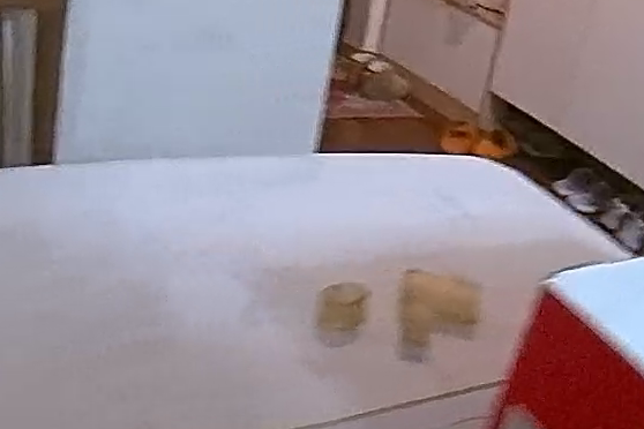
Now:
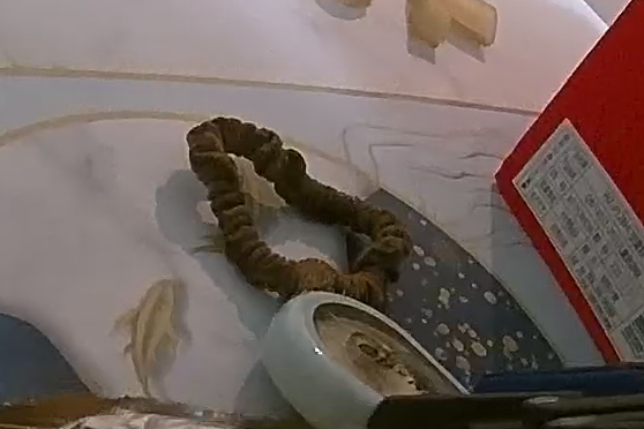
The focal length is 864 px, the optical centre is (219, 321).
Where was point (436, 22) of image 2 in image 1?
[421, 322]
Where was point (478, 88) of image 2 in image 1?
[464, 373]
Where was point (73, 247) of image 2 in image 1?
out of view
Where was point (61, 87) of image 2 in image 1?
out of view
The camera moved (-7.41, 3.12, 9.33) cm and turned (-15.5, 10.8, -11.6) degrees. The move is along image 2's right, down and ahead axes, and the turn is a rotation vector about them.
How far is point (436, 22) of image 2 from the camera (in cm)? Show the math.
Same point in image 1: (421, 322)
Lens distortion: too large to triangulate
Estimated depth ≈ 40.9 cm
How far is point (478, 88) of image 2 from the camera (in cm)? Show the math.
Same point in image 1: (464, 373)
Lens distortion: too large to triangulate
Estimated depth ≈ 40.8 cm
